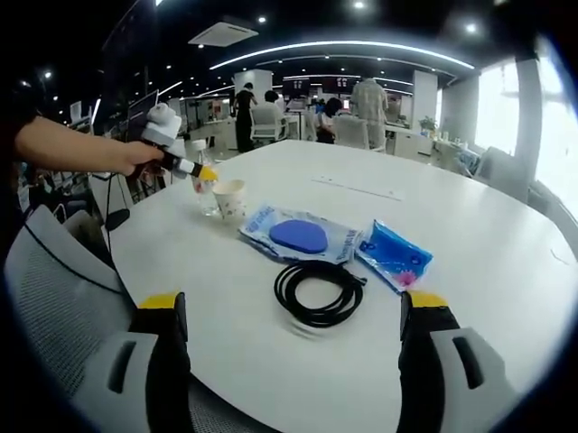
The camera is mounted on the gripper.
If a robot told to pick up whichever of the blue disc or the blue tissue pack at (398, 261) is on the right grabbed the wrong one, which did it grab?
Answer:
the blue disc
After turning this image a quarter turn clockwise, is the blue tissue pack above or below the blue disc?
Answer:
below
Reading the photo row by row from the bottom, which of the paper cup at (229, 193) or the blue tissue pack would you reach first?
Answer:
the blue tissue pack
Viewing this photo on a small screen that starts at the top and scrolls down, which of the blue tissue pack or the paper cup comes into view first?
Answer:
the paper cup
